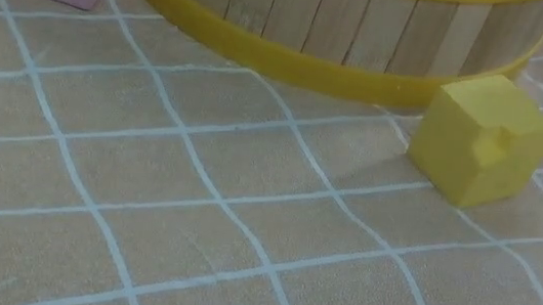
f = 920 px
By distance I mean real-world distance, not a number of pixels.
1. Between point (375,227) and point (134,213), how far is it?
3.4 inches
2. Say whether point (38,272) sits closer to the lens than point (375,227) does.
Yes
3. How far off is point (219,126) from whoever took this picture?
13.6 inches
4. Work out how far point (134,213) is from the camera's viewpoint.
11.7 inches
5. Give the depth of point (473,269) relative to the camera.
12.9 inches
6. Please tell me the depth of point (157,270) as seen from the camera.
11.0 inches
